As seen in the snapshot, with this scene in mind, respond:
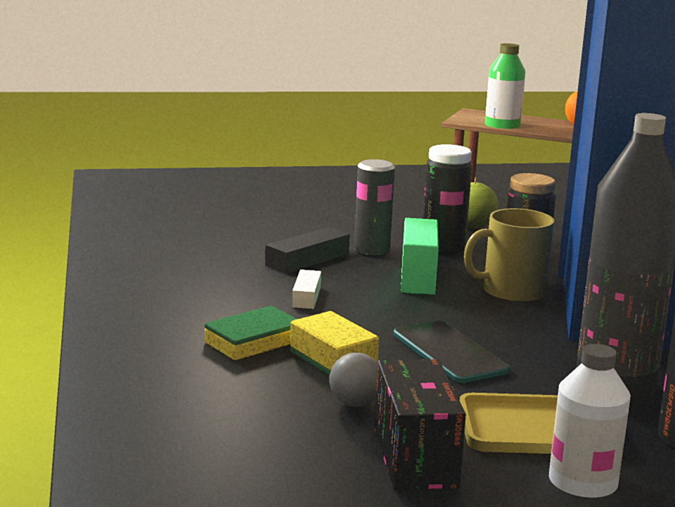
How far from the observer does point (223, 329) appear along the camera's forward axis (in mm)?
1321

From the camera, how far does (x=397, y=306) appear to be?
1.478m

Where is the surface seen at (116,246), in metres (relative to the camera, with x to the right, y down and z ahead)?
(-0.321, -0.010, 1.654)

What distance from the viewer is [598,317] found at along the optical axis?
120.7 cm

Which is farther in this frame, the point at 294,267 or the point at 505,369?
the point at 294,267

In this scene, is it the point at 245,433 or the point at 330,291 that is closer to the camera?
the point at 245,433

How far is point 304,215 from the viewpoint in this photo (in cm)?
183.3

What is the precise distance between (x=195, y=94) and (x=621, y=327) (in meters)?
4.715

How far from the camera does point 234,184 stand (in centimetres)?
198.2

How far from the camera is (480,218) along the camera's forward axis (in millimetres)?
1766

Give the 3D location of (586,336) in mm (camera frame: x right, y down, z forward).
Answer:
(268, 90, 1228)

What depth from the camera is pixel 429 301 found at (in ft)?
4.917

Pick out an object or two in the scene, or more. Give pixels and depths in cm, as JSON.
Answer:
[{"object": "bottle", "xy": [590, 426], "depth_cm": 103.0}]

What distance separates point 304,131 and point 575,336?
12.269ft

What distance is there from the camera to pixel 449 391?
1.074 metres

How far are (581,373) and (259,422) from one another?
0.333 meters

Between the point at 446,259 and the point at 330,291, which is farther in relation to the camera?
the point at 446,259

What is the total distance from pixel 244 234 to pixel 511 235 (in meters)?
0.440
